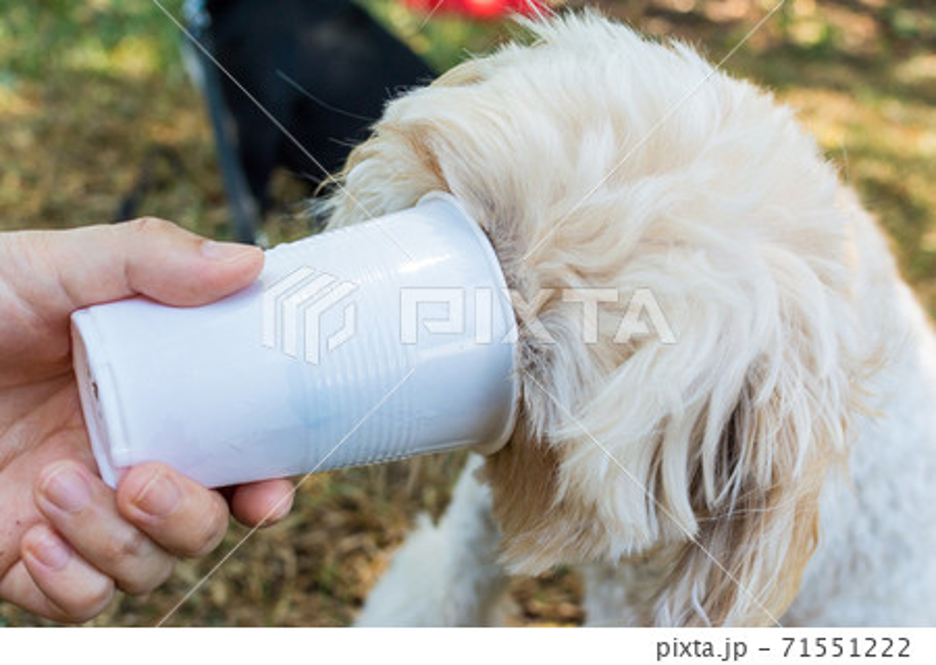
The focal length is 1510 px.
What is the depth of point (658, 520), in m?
0.377
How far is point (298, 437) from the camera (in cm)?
33.3
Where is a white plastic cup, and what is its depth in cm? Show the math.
Pixel: (310, 360)
Edges: (86, 410), (510, 314)
Size in the image = √((510 - 86)² + (410 - 314)²) = 435 px
True size ≈ 9.6 cm
Distance from the camera = focal length × true size / size in the image = 1510 × 9.6 / 435 = 33.3 cm
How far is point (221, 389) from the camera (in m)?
0.323
